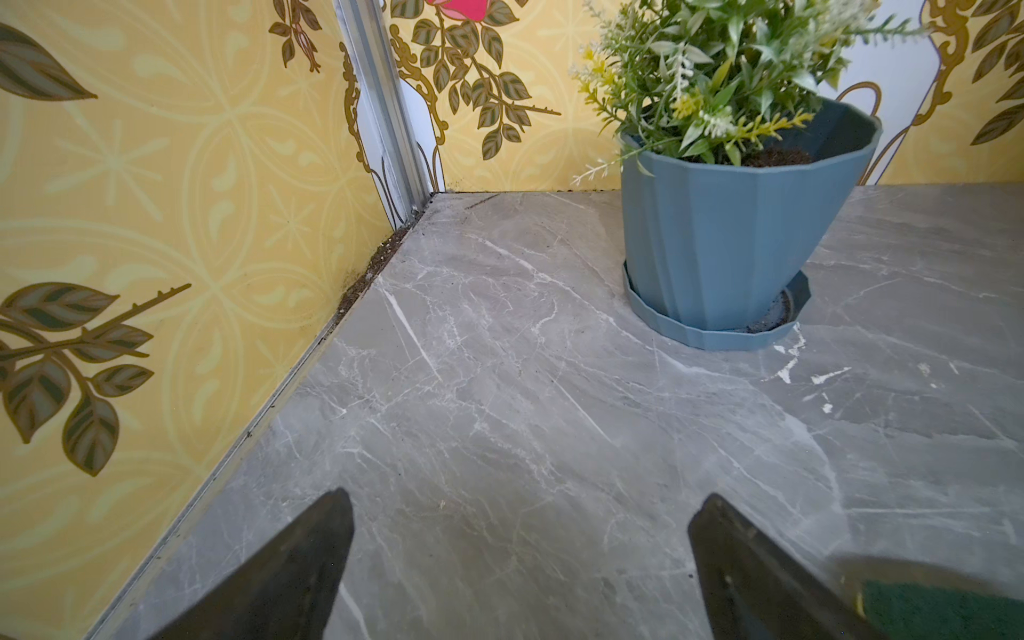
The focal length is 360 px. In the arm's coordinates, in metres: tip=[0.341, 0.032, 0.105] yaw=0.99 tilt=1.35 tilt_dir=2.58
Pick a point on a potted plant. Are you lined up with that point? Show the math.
Potted plant: at (744, 156)
Where the gripper would land if lowered vertically: (539, 617)
Gap right in the picture ≈ 0.121 m
Gap up in the picture ≈ 0.146 m
Picture right, in the arm's axes = (cos(yaw), sin(yaw)) = (cos(0.99), sin(0.99)) = (0.549, 0.836)
Picture up, in the arm's axes = (-sin(yaw), cos(yaw)) = (-0.836, 0.549)
Move = gap right · picture right + gap up · picture up = 0.121 · (0.549, 0.836) + 0.146 · (-0.836, 0.549) = (-0.056, 0.181) m
New position = tip + move = (0.341, 0.032) + (-0.056, 0.181) = (0.285, 0.213) m
Distance to move = √((-0.056)² + 0.181²) = 0.189 m
Lined up (within 0.02 m)? 0.189 ≥ 0.02, so no
